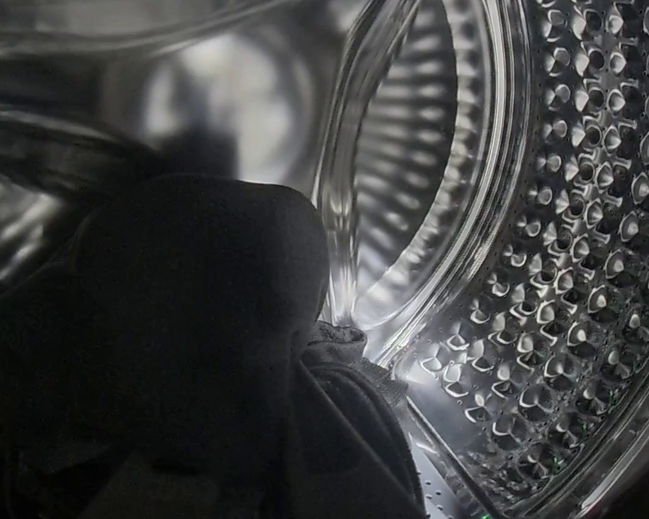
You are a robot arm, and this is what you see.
What's the distance from my viewpoint to the surface at (x=77, y=69)? Reply in plain English. It's about 90 mm away.
What's the distance to the surface at (x=34, y=87) from the camera position? Reply in plain English. Close to 85 mm.
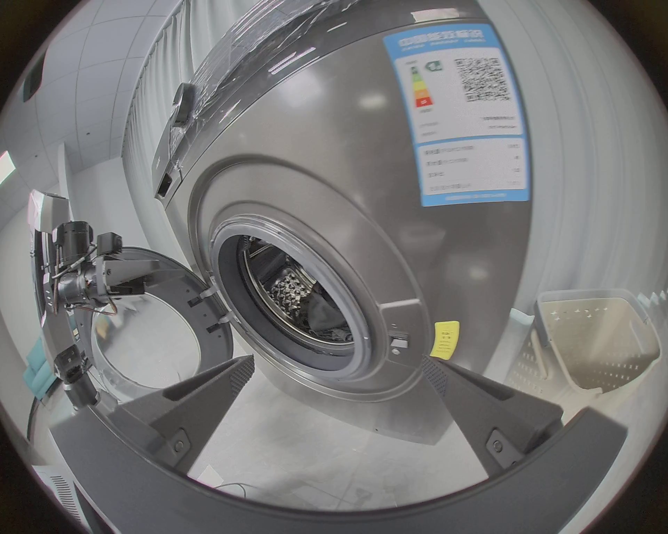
What's the distance from my viewpoint to the surface at (x=197, y=297)? Reply in plain English. It's about 327 mm away.
What's the distance to the surface at (x=423, y=386) from the camera position? Reply in plain English. Close to 192 mm.
